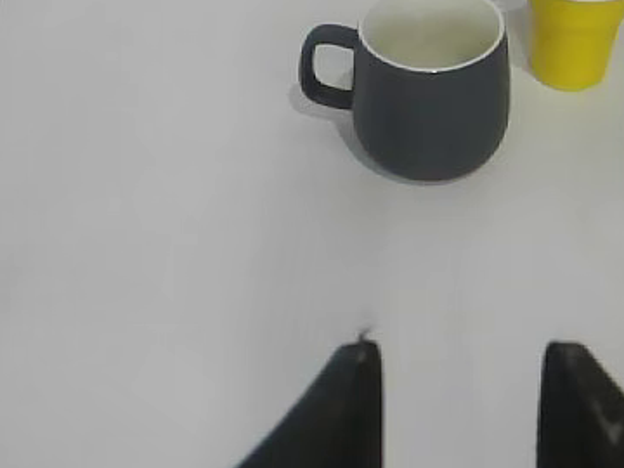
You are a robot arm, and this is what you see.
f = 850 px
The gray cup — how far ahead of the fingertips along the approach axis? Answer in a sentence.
That'd be 31.3 cm.
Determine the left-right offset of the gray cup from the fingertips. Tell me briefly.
Probably 0.8 cm left.
